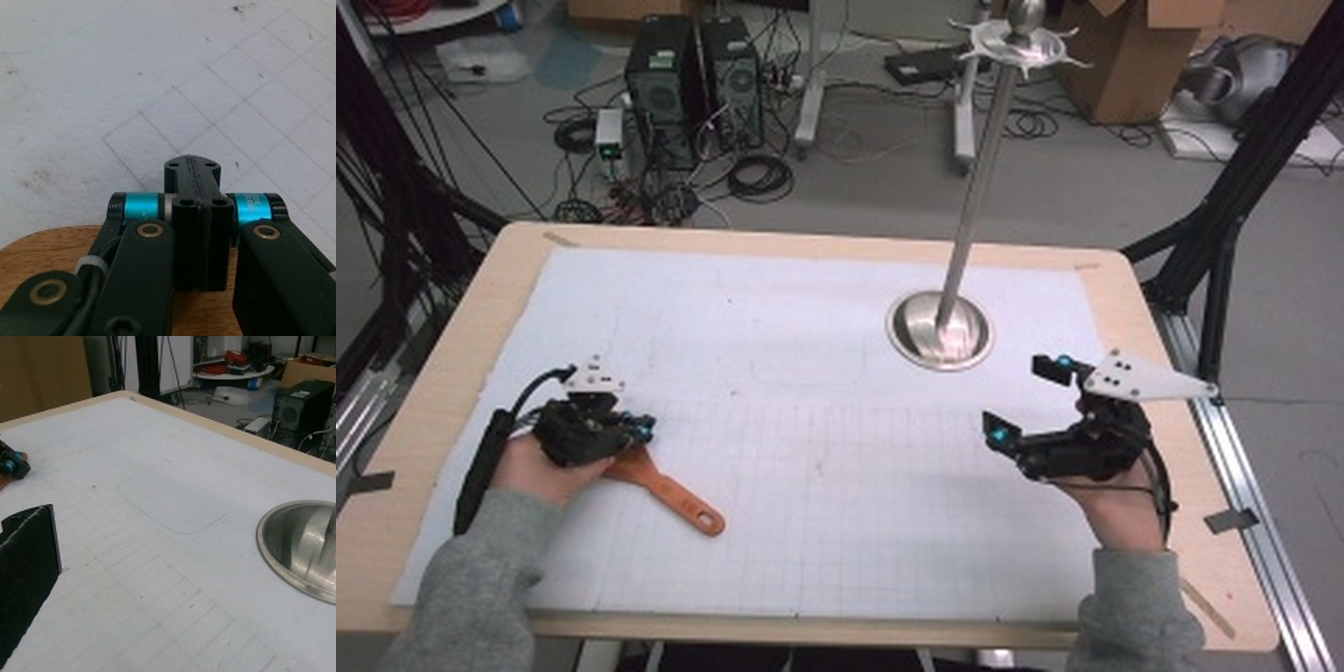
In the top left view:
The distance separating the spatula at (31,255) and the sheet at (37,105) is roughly 7 cm.
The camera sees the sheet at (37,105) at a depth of 13 cm.
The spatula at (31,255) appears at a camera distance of 9 cm.
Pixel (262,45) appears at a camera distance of 15 cm.
